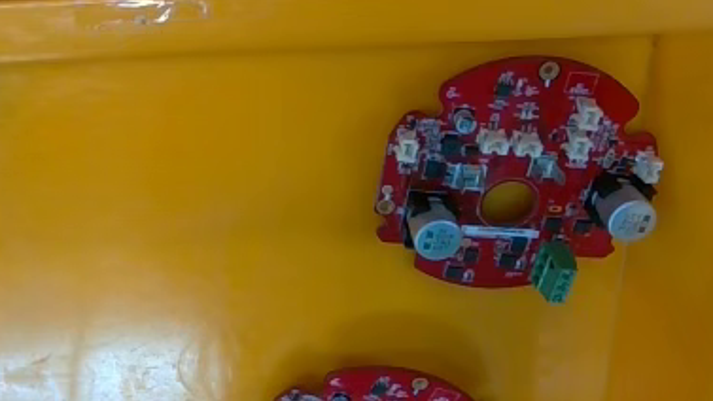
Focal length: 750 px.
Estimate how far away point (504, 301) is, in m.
0.28
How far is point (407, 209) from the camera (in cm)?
25.2
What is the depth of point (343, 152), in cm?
25.3
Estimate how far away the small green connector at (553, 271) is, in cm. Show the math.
Physical size: about 2.1 cm
Endpoints: (544, 300), (563, 243)
Size in pixels = sqrt((563 - 544)^2 + (300 - 243)^2) = 60 px
Depth = focal length * physical size / size in pixels = 750 * 2.1 / 60 = 26.2 cm
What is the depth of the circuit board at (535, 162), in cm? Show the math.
Physical size: about 8.4 cm
Endpoints: (382, 215), (625, 132)
Size in pixels = sqrt((625 - 382)^2 + (215 - 132)^2) = 257 px
Depth = focal length * physical size / size in pixels = 750 * 8.4 / 257 = 24.5 cm
